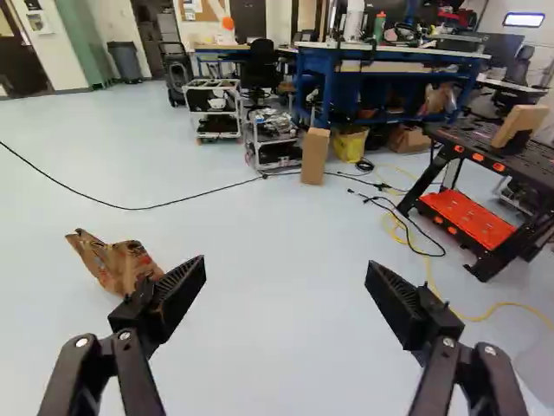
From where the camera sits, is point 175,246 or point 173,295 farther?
point 175,246

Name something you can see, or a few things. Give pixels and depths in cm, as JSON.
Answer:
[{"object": "worktop", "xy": [415, 50], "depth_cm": 168.6}, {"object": "floor", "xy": [277, 346], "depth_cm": 93.0}]

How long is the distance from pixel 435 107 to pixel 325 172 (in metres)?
1.638

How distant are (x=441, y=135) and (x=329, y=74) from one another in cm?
102.1

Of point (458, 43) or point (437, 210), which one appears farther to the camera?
point (458, 43)

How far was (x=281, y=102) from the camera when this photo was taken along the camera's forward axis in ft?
13.617

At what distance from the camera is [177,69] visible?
3.675 metres

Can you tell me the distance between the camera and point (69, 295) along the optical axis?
107.1 cm

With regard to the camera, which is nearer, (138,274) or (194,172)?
(138,274)

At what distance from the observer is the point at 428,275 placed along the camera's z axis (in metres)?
1.247

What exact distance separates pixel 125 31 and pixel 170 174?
6.486 metres

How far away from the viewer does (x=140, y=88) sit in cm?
539.0

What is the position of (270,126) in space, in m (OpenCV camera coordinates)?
(-0.146, -0.889, 2.048)

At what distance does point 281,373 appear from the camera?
2.801ft

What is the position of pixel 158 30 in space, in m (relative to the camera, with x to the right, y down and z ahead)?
(-3.577, -5.273, 5.721)

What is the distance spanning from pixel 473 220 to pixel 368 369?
50.61 inches

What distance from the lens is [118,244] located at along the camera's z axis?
0.948m

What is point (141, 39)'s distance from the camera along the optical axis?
222.23 inches
